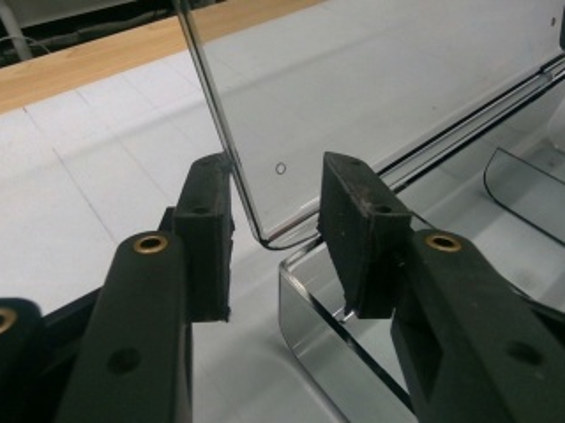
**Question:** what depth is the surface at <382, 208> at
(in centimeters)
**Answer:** Approximately 8.3 cm.

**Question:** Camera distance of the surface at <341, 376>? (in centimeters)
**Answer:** Approximately 10.2 cm.

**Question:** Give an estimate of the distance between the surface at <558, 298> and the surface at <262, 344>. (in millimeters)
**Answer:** Approximately 111 mm.

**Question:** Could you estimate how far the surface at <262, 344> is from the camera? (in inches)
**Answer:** Approximately 5.2 in.

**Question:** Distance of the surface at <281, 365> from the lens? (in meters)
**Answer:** Approximately 0.127 m.

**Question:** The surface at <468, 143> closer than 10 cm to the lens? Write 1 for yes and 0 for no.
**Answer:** 0

